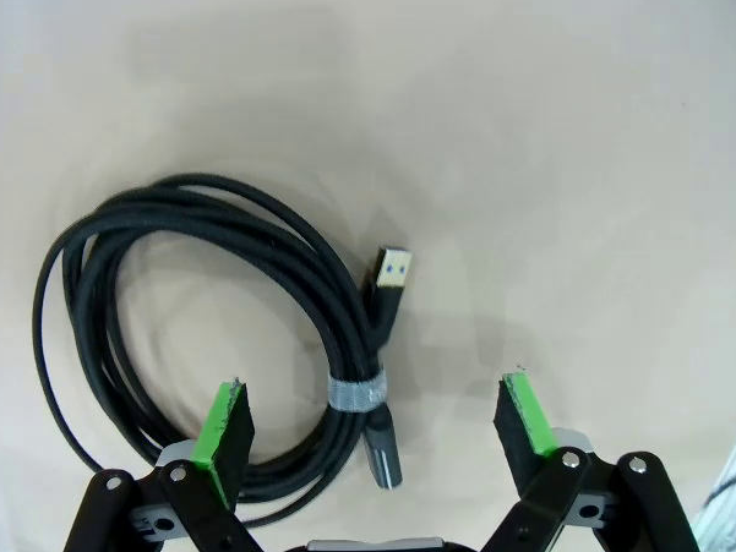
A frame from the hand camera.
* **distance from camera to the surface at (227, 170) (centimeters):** 14.6
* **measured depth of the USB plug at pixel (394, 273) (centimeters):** 14.4
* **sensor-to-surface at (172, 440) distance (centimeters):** 17.8
